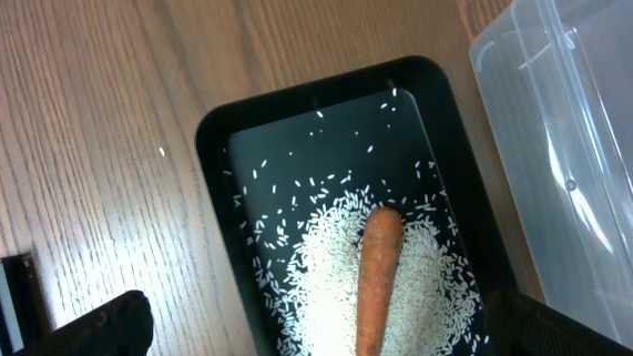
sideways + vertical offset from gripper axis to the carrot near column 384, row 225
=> right 4.9 centimeters and down 7.0 centimeters
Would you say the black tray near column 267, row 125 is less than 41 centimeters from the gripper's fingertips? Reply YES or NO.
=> YES
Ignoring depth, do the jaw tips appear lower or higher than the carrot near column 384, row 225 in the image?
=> lower
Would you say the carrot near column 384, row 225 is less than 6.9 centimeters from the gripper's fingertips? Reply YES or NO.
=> NO
